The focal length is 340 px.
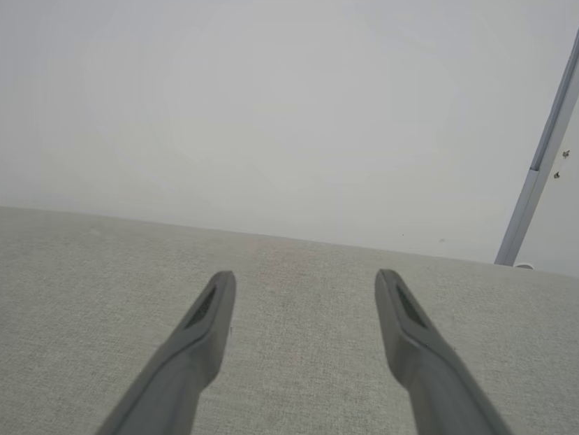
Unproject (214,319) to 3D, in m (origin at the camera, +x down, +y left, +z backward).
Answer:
(0.026, 0.019, -0.086)

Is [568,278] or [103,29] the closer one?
[568,278]

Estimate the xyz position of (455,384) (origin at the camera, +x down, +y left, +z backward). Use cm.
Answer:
(3.3, -3.3, -6.5)

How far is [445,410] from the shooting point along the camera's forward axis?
0.061m

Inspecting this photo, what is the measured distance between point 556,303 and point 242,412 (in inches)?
14.36

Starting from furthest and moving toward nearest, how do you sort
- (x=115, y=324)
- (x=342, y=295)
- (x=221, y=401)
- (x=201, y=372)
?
1. (x=342, y=295)
2. (x=115, y=324)
3. (x=221, y=401)
4. (x=201, y=372)

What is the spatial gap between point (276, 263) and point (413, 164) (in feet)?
1.056

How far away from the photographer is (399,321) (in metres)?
0.083

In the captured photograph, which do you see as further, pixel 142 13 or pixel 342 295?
pixel 142 13

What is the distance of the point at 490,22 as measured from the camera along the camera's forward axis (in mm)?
496

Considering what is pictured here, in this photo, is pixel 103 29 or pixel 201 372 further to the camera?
pixel 103 29

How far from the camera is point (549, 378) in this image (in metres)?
0.257

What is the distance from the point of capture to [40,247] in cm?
40.3

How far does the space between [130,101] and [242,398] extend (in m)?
0.553

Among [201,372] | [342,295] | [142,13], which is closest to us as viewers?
[201,372]

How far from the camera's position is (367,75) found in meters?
0.545

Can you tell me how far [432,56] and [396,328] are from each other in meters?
0.545

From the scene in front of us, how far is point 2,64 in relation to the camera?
2.031ft

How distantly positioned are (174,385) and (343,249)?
1.322 ft

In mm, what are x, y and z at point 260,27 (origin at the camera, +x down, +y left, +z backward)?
(-282, 42, -541)

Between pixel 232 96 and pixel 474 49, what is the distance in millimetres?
372

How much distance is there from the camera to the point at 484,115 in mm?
540

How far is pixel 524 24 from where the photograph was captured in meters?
0.490
